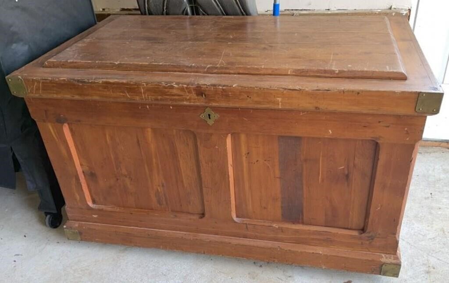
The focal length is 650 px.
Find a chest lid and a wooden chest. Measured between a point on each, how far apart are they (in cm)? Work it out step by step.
Chest lid: at (243, 62), depth: about 153.1 cm
Wooden chest: at (237, 134), depth: about 156.1 cm
Gap in the image plane: about 17.0 cm
Depth gap = 156.1 - 153.1 = 3.0 cm
Distance = sqrt(gap in the image plane^2 + depth gap^2) = sqrt(17.0^2 + 3.0^2) = 17.3 cm
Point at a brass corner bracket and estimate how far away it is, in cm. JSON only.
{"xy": [429, 102], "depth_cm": 139.2}
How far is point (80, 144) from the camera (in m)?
1.682
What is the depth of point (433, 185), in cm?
202.5
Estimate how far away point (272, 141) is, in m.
1.549
